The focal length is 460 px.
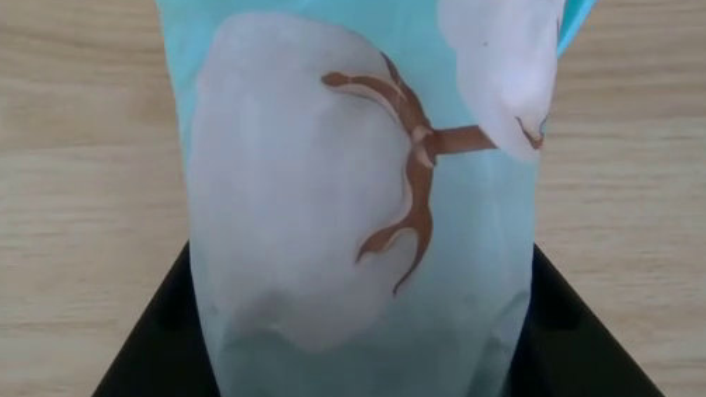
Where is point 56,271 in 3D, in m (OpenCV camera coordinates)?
(-0.119, 0.029, 0.176)

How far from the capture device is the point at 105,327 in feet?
0.56

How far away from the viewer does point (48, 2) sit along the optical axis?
20.0cm

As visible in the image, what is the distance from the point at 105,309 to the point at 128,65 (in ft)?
0.34

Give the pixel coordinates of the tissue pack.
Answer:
[357, 225]

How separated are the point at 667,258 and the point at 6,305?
264 millimetres

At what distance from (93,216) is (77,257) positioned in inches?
0.68

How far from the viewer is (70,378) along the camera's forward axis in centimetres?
16.8

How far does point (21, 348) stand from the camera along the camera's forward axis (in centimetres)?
16.9

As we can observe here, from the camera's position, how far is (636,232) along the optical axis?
19.4 cm

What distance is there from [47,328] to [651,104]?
0.27 meters

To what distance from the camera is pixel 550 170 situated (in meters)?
0.20

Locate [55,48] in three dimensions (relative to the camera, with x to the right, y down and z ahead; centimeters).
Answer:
(-13.2, -6.7, 19.6)

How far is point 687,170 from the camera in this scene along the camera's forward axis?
0.20 m

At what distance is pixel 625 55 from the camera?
8.27 inches
